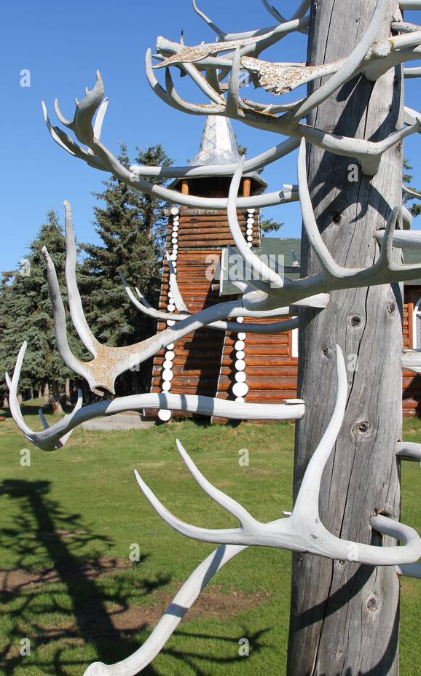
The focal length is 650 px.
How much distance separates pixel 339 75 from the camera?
1.83m

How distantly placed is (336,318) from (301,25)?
1.34 metres

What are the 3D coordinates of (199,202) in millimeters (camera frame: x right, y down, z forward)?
(-45, -584, 2779)

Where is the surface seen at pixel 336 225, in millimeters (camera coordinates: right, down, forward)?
(469, -417, 2373)

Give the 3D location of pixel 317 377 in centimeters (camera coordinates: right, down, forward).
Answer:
(40, 14, 241)

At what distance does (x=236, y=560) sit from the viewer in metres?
8.08

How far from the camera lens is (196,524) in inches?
343

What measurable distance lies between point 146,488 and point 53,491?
1024cm

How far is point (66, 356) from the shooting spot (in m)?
2.23

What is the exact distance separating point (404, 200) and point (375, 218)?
1046mm

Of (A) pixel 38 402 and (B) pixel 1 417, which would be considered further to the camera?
(A) pixel 38 402

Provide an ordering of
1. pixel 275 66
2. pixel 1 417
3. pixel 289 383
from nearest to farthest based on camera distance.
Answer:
1. pixel 275 66
2. pixel 289 383
3. pixel 1 417

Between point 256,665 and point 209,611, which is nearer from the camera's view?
point 256,665

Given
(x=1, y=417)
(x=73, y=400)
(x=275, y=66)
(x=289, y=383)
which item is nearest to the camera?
(x=275, y=66)

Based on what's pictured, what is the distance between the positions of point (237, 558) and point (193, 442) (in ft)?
24.6

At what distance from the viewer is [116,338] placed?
29.7 meters

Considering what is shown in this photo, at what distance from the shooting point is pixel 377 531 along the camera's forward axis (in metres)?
2.33

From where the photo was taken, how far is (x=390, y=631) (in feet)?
7.72

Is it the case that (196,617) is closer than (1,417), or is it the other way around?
(196,617)

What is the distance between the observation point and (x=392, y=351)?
2.36 metres

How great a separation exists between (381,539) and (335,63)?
5.42 ft

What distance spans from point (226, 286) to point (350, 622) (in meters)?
14.7

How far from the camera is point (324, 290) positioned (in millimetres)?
2060
